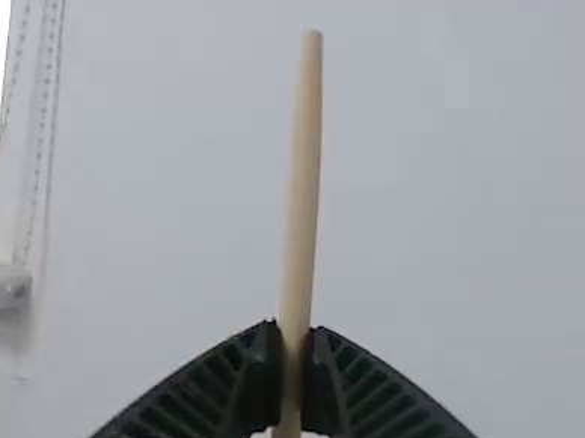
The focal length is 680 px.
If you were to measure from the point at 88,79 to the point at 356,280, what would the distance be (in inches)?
10.61

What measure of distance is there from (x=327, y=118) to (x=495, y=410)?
0.20 m

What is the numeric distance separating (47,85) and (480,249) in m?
0.37

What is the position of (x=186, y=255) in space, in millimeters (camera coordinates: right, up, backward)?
(-75, -25, -486)

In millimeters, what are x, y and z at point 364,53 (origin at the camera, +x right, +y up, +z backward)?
(44, 103, -416)

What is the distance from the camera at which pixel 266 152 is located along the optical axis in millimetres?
453

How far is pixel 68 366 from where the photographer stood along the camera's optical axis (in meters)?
0.54

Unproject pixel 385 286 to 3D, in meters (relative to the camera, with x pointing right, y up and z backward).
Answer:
(0.057, -0.041, -0.412)

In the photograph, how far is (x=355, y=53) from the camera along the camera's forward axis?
1.376 ft

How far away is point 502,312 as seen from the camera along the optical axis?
1.232 ft

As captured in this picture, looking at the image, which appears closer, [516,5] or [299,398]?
[299,398]

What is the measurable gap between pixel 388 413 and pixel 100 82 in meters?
0.48

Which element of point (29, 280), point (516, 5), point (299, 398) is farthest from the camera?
point (29, 280)

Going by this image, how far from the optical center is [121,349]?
1.693 ft

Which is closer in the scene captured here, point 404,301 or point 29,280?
point 404,301

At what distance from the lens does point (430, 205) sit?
0.40 meters

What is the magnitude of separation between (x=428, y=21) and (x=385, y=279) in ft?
0.51

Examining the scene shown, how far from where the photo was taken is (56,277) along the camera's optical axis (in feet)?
1.80

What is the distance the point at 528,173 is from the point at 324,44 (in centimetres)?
15.4

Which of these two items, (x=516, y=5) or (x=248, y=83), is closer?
(x=516, y=5)

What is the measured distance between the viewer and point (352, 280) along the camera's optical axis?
1.389ft

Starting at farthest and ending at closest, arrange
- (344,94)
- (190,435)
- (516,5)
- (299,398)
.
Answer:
(344,94), (516,5), (299,398), (190,435)

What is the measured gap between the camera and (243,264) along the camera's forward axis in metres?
0.46
